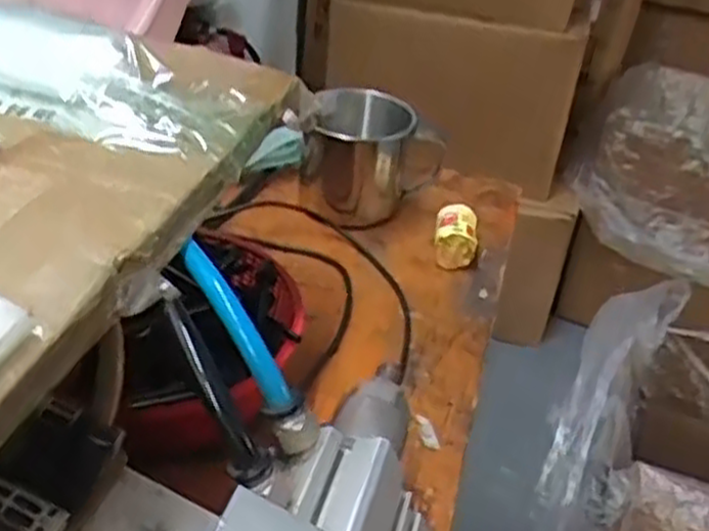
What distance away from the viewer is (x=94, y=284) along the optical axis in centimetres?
22.8

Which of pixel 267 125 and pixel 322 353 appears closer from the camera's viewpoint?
pixel 267 125

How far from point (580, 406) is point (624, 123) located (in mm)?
739

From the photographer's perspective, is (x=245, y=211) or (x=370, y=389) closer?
(x=370, y=389)

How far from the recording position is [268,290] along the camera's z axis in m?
0.408

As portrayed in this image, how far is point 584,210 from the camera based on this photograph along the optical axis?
1469 mm

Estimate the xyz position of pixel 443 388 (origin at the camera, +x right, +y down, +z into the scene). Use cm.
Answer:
(4.6, 6.3, 42.3)

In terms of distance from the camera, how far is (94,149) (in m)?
0.289

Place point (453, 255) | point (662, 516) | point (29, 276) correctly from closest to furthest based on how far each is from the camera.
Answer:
point (29, 276) → point (453, 255) → point (662, 516)

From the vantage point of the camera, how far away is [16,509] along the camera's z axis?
24.0cm

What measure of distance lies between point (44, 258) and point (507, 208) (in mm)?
408

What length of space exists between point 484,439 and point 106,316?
1299 millimetres

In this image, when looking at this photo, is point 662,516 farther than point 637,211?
No

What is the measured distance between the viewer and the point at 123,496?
0.924ft

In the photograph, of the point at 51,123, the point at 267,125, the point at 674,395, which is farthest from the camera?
the point at 674,395

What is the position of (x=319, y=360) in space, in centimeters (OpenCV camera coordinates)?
(-1.8, 5.0, 43.2)

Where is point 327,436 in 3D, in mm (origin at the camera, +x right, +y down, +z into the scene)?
(-8, 54, 261)

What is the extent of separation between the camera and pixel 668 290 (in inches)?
39.70

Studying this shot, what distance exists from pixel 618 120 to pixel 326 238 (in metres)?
1.032

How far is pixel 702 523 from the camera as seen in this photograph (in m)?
0.730

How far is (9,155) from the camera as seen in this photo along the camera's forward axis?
27.9 centimetres

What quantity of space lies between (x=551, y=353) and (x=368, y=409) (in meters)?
1.211

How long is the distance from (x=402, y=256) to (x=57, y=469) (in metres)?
0.291
